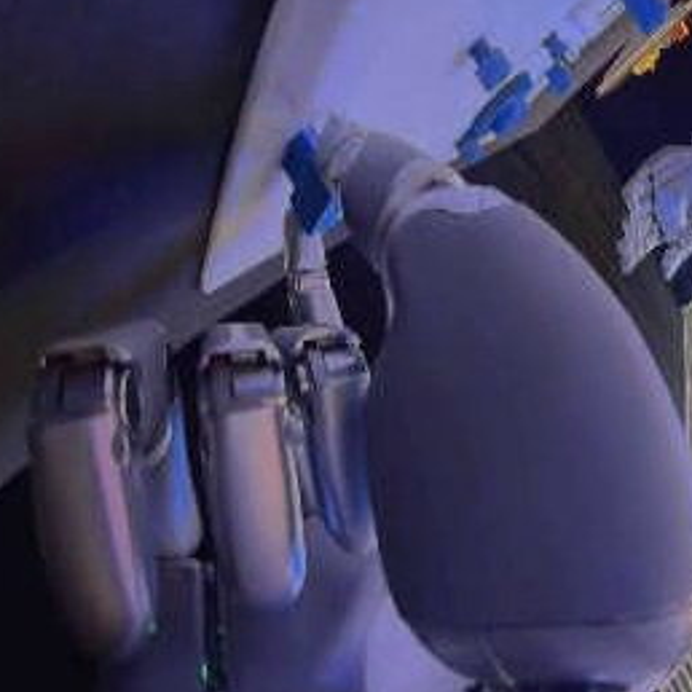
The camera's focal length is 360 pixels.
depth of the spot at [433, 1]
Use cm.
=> About 7.6 cm
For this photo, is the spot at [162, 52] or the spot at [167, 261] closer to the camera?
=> The spot at [162, 52]
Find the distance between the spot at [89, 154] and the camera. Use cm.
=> About 7.2 cm
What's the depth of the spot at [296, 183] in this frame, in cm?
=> About 12.0 cm
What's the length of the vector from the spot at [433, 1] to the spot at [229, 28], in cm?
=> About 5.4 cm
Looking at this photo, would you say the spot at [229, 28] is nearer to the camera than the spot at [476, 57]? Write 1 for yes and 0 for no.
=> 1
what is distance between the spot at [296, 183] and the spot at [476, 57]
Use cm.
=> About 7.6 cm
